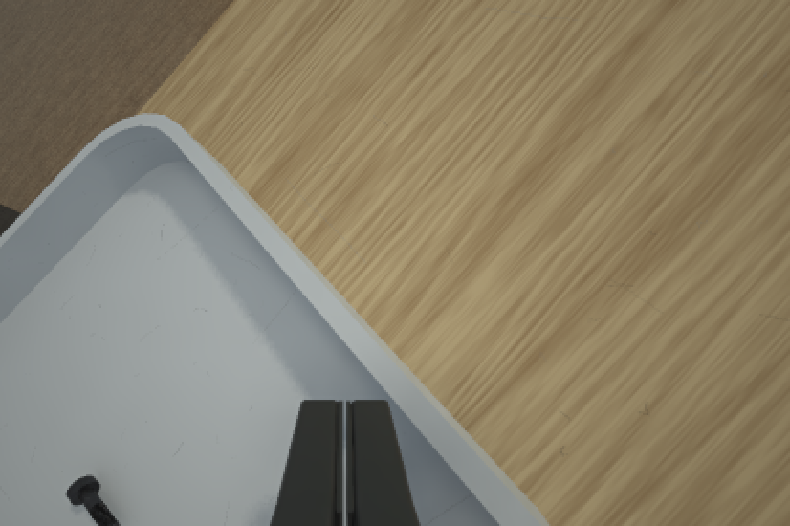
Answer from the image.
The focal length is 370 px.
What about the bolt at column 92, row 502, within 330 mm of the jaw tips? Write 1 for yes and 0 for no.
1
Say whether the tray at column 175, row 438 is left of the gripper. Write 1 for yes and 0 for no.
1
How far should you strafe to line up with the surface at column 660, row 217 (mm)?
Approximately 104 mm right.
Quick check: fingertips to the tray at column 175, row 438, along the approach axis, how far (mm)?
Approximately 45 mm.
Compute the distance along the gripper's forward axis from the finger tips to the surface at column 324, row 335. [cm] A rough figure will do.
6 cm forward.
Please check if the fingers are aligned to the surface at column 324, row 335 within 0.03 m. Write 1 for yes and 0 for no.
1
